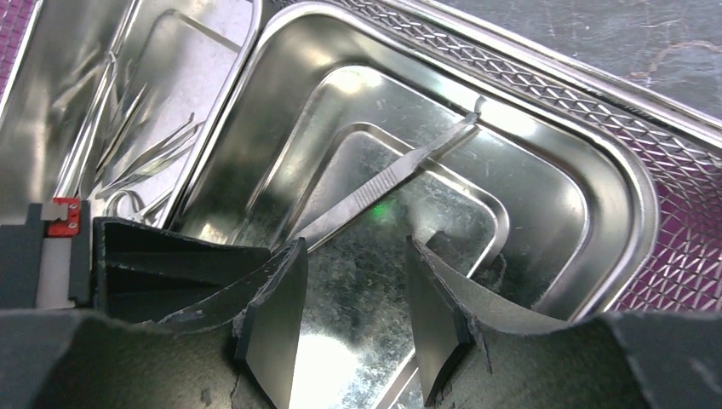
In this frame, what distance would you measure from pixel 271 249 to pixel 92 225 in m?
0.087

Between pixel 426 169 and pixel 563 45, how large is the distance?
7.9 cm

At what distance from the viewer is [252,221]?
20.7 cm

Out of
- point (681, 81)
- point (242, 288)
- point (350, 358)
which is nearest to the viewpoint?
point (242, 288)

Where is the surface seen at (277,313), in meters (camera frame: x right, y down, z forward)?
(-0.021, 0.027, 0.093)

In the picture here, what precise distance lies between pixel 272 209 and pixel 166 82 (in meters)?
0.115

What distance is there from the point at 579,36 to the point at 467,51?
7.8 centimetres

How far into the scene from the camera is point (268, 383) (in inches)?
3.34

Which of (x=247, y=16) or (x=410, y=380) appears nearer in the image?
(x=410, y=380)

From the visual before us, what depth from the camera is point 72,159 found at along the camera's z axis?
0.866 feet

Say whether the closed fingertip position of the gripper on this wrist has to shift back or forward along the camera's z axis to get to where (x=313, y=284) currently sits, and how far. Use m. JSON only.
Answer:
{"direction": "forward", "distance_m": 0.044}

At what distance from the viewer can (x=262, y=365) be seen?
79mm

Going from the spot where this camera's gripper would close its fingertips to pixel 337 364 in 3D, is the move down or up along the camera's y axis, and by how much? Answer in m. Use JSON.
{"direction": "down", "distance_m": 0.064}

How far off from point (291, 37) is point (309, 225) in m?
0.091

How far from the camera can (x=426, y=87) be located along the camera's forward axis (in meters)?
0.167

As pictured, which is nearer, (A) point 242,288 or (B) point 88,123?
(A) point 242,288

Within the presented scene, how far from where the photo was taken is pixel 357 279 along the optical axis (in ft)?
0.607

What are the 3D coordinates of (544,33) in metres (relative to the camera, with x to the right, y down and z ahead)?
(0.082, -0.076, 0.161)

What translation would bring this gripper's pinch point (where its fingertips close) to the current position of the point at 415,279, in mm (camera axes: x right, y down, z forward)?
(20, 8, -27)

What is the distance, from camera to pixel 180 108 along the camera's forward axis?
22.8 cm

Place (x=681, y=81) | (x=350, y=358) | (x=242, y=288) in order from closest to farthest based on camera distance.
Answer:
(x=242, y=288), (x=681, y=81), (x=350, y=358)

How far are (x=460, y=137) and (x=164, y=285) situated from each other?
0.141 m

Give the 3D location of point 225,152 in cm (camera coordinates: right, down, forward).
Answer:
(-6.5, -2.6, 17.9)

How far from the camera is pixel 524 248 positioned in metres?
0.159

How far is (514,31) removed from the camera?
16.5 centimetres

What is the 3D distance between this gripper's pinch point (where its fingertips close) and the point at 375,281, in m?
0.039

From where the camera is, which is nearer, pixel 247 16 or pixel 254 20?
pixel 254 20
